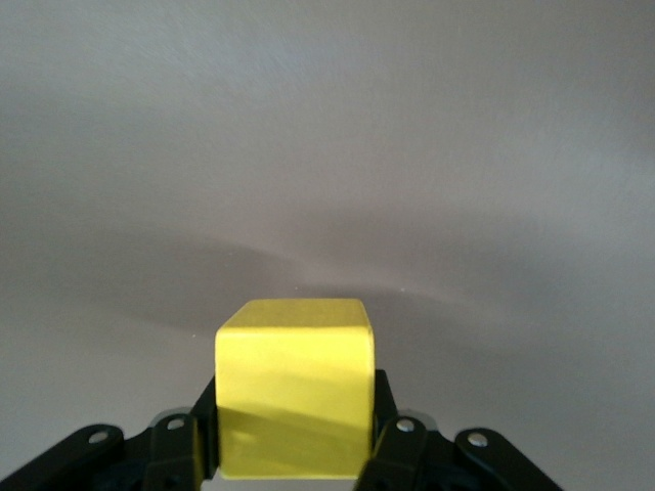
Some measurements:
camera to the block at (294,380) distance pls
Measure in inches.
4.9 in.
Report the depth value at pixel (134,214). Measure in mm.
221 mm.
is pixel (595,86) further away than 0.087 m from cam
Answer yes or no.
Yes.
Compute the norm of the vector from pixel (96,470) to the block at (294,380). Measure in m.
0.056 m.
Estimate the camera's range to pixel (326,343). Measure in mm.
124 mm.
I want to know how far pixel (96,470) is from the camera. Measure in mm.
101 mm.
